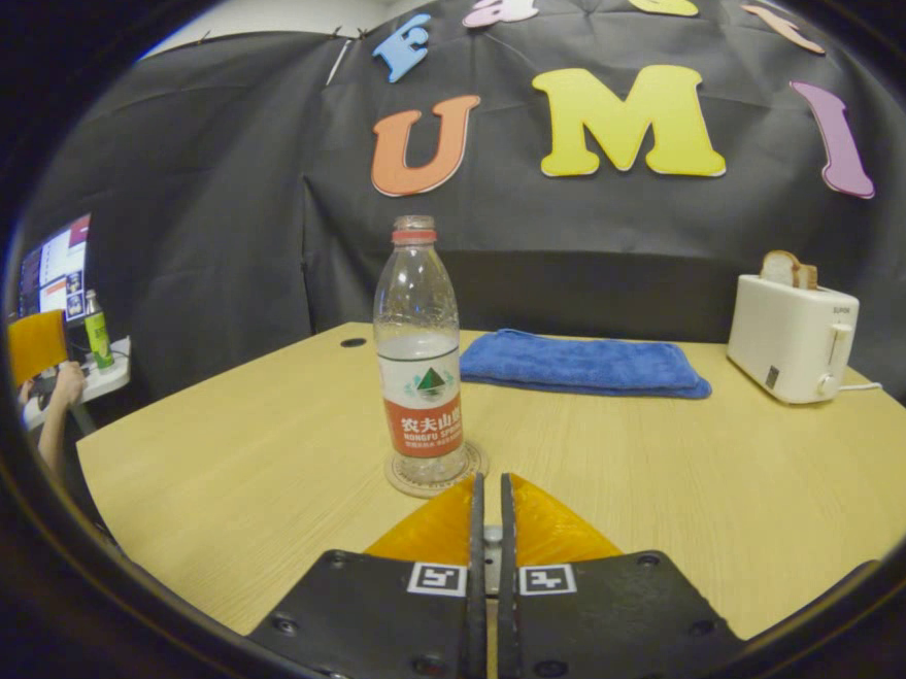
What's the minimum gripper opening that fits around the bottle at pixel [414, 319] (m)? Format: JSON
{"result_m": 0.057}
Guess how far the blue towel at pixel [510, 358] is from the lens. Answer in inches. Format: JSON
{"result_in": 19.5}
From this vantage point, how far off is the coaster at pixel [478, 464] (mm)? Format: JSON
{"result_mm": 294}
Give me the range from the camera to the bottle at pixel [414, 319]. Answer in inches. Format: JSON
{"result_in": 8.6}
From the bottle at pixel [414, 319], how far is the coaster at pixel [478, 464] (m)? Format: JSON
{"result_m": 0.163}
